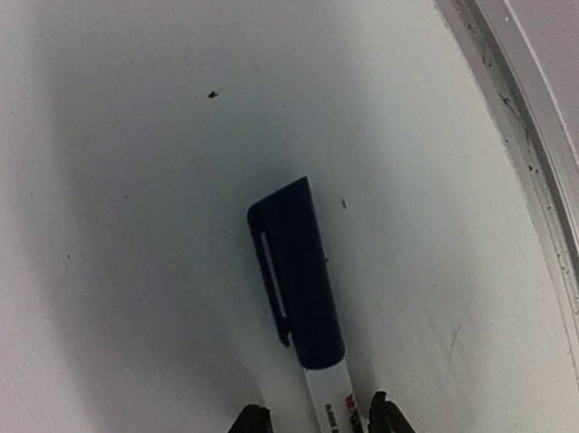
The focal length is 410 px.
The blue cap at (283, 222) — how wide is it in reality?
About 15 millimeters.
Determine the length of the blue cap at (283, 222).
around 42 millimeters
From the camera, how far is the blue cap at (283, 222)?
Roughly 91 millimeters.
